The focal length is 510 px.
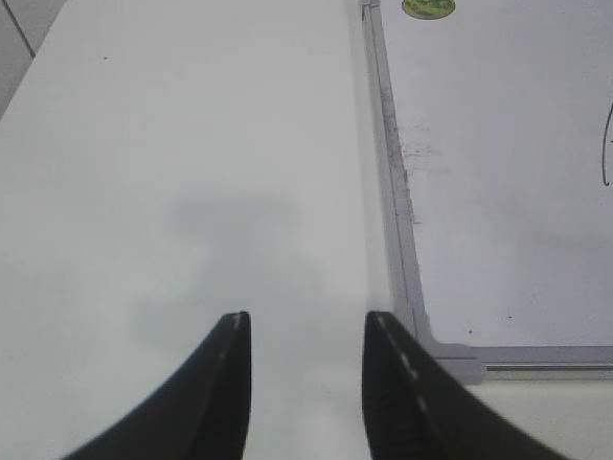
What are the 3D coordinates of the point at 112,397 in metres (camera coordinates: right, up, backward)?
(-0.120, -0.104, -0.323)

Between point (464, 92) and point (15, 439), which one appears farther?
point (464, 92)

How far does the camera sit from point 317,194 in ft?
1.358

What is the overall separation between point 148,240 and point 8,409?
5.54 inches

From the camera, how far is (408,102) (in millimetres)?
461

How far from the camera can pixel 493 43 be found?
503 millimetres

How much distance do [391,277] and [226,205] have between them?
14.4cm

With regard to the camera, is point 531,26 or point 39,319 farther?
point 531,26

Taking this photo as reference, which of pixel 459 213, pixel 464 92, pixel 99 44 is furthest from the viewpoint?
pixel 99 44

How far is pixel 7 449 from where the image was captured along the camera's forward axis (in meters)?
0.307

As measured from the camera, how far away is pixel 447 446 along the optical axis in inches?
2.72

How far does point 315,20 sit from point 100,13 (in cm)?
25.7

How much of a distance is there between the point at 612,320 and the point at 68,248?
15.00 inches

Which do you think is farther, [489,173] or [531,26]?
[531,26]

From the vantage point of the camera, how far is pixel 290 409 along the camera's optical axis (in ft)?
1.023

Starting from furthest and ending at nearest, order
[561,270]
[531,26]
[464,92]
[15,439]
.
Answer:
[531,26], [464,92], [561,270], [15,439]

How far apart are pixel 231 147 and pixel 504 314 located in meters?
0.259

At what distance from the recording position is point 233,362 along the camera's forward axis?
9.4 centimetres

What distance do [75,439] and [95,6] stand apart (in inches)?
20.03

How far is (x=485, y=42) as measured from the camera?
0.505 meters

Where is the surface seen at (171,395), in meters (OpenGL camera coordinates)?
(-0.021, -0.026, -0.082)

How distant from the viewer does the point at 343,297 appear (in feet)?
1.167

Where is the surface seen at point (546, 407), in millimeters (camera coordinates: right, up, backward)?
(139, -103, -307)
